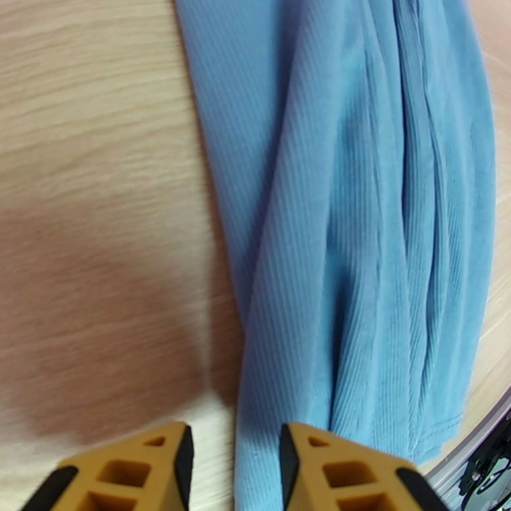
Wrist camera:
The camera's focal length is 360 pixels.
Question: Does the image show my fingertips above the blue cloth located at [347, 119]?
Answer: no

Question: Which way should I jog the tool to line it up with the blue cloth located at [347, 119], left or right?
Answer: right

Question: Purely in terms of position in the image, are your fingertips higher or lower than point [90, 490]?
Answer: higher

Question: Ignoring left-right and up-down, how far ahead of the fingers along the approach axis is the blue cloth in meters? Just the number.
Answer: 0.06

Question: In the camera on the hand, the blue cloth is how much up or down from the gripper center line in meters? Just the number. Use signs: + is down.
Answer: -0.08

